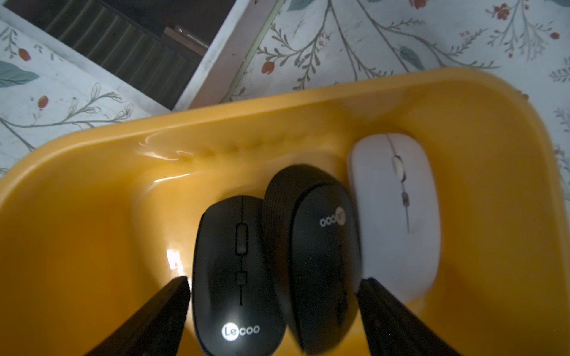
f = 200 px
The range from the camera to the white mouse seen at 392,184 is 12cm.
The horizontal offset in the image from the tool tip to the white mouse seen at 392,184 is 7cm to the right.
The tool-frame vertical offset from the gripper line to the white mouse seen at 392,184 comes out to 3cm up.
Compared with the jaws, the black mouse seen at 240,325 is off to the left.
